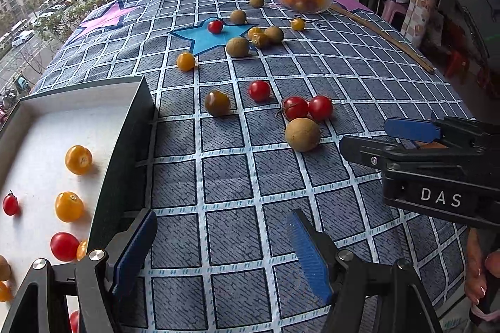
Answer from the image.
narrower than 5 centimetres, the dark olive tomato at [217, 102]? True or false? True
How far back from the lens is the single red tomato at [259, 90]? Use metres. About 0.185 metres
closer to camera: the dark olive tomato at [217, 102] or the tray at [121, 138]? The tray
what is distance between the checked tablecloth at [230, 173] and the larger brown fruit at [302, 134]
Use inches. About 2.4 inches
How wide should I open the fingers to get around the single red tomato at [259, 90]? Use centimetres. About 2.1 centimetres
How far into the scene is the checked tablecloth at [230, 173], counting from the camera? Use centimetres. About 15.8 centimetres
